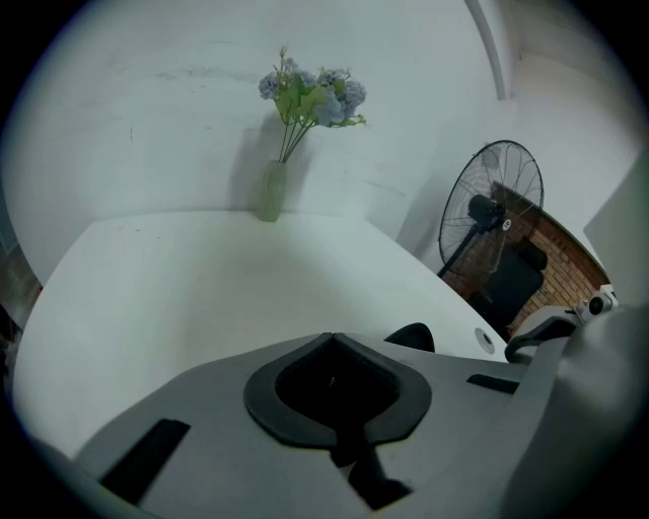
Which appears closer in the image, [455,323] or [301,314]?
[301,314]

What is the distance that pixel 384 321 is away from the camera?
19.5 cm

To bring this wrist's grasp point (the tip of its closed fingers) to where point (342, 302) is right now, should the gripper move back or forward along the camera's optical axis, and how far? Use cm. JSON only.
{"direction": "forward", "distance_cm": 9.2}

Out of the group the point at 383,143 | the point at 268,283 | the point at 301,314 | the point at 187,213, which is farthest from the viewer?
the point at 383,143

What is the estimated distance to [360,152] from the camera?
1.251 feet

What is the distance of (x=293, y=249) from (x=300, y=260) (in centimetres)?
2.9

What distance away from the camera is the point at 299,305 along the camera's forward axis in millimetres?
178

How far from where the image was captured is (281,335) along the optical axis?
0.141 m

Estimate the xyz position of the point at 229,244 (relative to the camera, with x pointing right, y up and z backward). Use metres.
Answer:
(-0.156, 0.021, -0.221)

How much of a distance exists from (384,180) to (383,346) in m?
0.553

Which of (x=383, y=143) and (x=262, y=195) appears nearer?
(x=262, y=195)

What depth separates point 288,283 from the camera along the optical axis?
0.201 m

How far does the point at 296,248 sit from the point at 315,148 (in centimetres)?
25.3

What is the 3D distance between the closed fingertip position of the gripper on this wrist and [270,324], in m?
0.078

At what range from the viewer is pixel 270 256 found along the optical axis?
23.0 centimetres

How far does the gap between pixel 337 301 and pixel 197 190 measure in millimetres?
346

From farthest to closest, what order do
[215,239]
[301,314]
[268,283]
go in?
[215,239] > [268,283] > [301,314]

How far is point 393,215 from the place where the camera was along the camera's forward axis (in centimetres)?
63.3

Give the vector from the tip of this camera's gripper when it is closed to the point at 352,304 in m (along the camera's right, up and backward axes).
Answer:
(0.026, -0.011, -0.095)

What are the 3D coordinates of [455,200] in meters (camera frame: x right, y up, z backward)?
(0.548, 0.248, -0.520)

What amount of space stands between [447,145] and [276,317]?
0.975 m

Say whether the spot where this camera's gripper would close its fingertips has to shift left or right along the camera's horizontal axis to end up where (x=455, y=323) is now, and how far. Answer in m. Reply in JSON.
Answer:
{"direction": "right", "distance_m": 0.237}

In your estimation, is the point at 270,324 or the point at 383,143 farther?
the point at 383,143

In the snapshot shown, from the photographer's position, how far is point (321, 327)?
162 millimetres

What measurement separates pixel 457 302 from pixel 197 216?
60.2 cm

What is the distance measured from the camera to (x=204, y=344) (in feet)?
0.344

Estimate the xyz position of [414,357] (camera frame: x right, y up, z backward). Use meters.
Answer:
(0.040, -0.046, -0.058)
